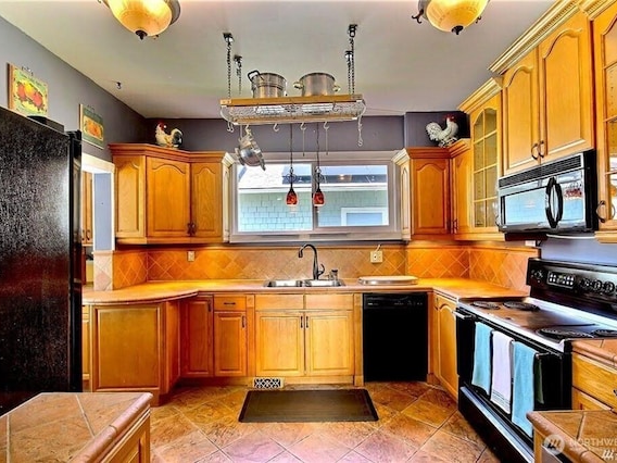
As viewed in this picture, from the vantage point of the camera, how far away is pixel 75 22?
209cm

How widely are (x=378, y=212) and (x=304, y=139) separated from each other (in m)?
1.11

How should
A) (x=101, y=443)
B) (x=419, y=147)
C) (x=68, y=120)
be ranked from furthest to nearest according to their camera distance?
(x=419, y=147), (x=68, y=120), (x=101, y=443)

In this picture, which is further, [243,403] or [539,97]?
[243,403]

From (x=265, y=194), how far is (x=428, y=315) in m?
2.02

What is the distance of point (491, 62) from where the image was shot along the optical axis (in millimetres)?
2689

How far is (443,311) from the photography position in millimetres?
2935

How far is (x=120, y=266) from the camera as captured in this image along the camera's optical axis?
3.21 m

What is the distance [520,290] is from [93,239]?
140 inches

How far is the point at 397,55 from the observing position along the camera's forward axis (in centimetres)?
256

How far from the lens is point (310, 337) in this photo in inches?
124

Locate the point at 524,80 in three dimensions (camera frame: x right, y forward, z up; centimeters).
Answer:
(131, 222, 92)

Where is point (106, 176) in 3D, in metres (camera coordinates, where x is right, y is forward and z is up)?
(-1.79, 3.16, 0.49)

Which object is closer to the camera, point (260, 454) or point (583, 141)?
point (583, 141)

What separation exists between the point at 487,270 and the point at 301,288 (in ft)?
5.70

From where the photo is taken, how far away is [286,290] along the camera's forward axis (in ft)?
10.3

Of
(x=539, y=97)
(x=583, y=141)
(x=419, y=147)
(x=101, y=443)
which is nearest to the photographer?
(x=101, y=443)

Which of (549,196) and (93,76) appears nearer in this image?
(549,196)

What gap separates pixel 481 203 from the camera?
2956mm

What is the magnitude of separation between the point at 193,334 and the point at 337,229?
1727mm

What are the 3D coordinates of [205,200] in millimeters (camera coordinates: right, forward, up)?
(-1002, 3493, 302)

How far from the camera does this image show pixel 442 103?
3505mm

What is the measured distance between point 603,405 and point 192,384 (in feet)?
9.37
